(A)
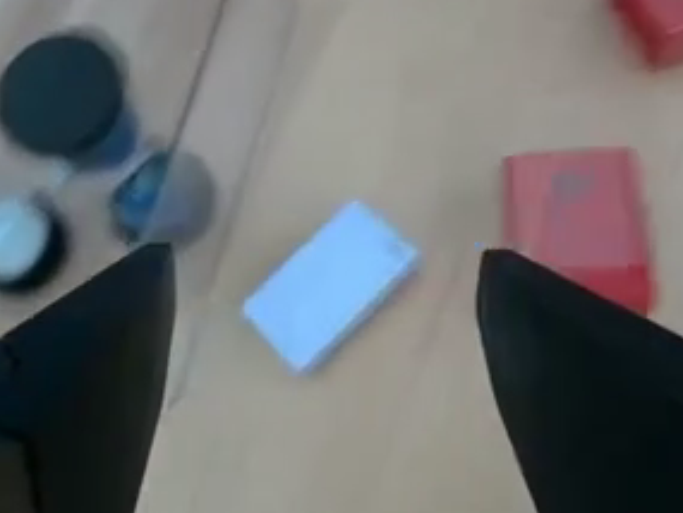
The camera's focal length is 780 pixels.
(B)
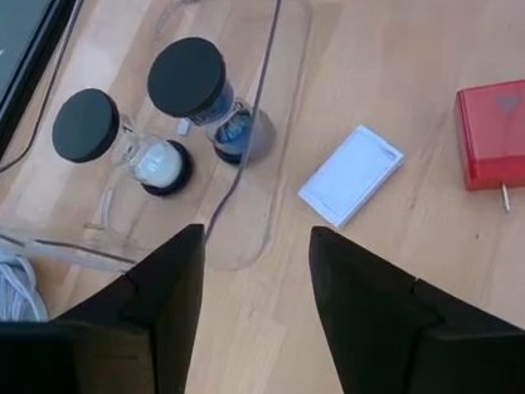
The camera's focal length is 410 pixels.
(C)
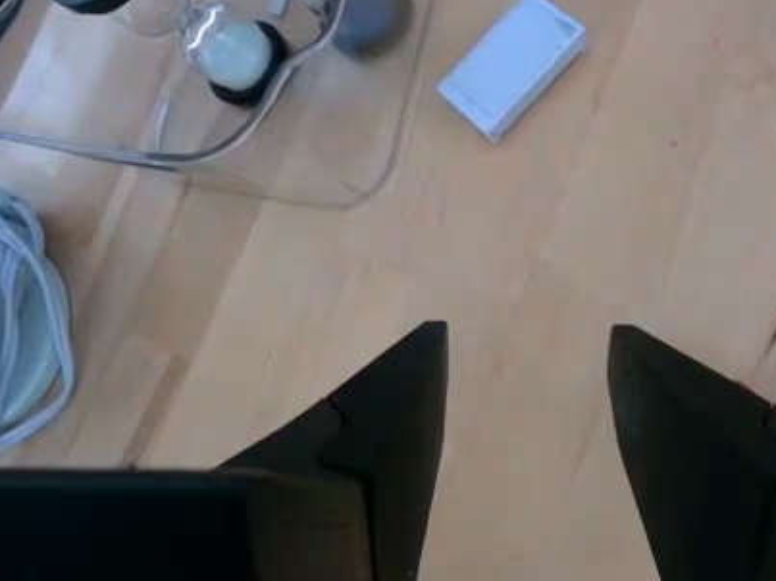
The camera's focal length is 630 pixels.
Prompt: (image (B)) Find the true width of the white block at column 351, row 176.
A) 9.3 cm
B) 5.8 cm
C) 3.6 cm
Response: C) 3.6 cm

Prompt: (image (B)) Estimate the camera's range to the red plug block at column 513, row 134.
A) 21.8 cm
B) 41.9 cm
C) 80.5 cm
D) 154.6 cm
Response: A) 21.8 cm

